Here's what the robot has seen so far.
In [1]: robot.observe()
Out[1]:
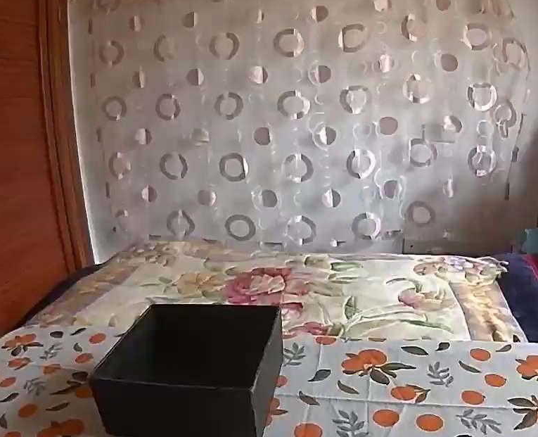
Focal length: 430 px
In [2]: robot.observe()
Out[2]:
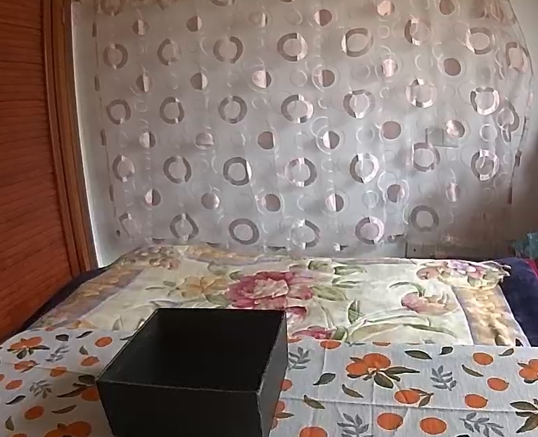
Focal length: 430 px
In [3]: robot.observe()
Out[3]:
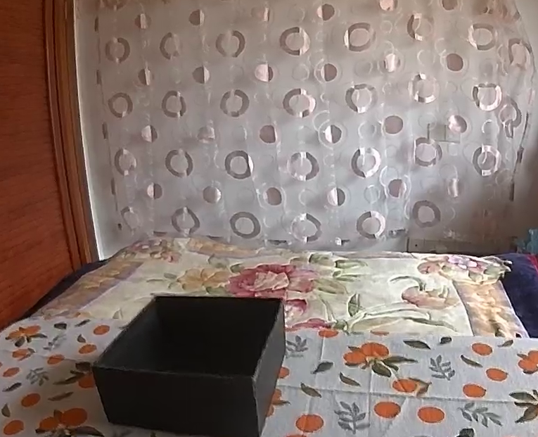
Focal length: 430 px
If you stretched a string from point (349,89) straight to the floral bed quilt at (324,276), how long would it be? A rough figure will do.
1.2 metres
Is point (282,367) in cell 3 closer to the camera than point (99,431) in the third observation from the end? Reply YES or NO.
NO
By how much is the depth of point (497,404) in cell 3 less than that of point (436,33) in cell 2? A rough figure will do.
1.6 metres
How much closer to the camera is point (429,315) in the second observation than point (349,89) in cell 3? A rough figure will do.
1.0 metres
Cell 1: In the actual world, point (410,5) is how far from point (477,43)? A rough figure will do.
0.4 metres
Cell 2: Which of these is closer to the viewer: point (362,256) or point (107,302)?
point (107,302)
